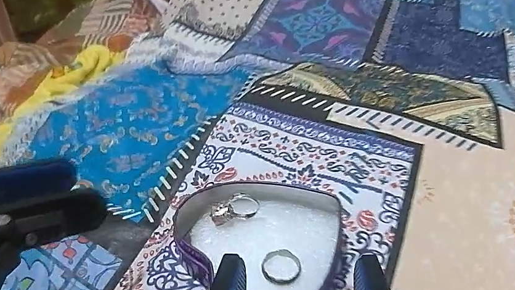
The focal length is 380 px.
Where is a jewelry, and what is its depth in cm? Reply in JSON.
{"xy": [281, 267], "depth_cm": 20.7}
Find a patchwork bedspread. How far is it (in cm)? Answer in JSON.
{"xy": [421, 92], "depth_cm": 36.8}
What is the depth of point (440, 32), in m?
0.578
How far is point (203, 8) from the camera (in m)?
0.588
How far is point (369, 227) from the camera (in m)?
0.257
